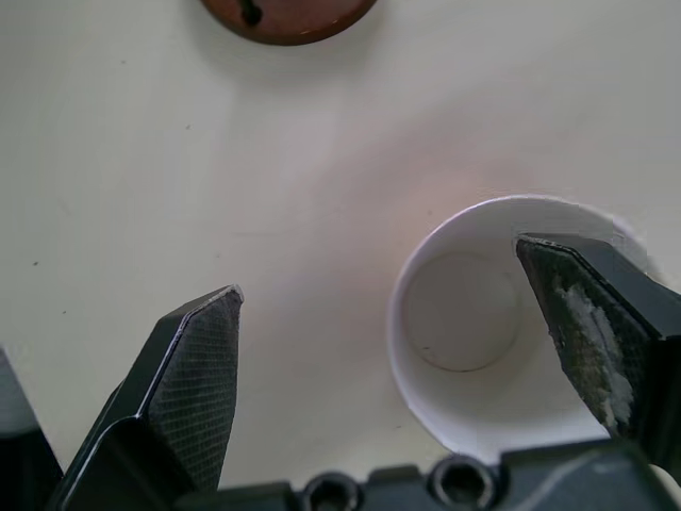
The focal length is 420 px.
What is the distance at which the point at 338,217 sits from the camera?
19.0 centimetres

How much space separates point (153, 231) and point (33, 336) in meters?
0.073

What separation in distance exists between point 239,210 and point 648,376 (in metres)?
0.163

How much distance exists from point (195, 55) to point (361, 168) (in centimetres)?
9.6

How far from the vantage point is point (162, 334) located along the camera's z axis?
0.242 ft

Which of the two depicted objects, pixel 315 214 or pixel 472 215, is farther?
pixel 315 214

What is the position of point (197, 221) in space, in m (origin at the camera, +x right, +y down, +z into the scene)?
(-0.064, -0.016, 0.190)

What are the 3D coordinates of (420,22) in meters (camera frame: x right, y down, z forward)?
(0.040, -0.111, 0.196)

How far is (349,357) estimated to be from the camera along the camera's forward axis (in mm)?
184

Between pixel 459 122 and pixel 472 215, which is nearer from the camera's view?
pixel 472 215

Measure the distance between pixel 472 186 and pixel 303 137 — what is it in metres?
0.080

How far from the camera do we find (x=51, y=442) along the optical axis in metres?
0.184

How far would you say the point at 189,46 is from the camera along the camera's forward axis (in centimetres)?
19.6

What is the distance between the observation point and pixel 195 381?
0.243 feet

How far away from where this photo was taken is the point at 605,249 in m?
0.077

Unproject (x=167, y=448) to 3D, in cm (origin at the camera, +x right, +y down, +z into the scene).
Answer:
(-2.6, 2.9, 6.3)

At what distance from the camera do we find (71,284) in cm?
18.9

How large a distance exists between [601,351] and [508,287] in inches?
4.50

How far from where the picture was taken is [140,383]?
0.064m

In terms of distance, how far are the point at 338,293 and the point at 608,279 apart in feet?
0.415

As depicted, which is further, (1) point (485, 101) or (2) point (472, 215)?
(1) point (485, 101)
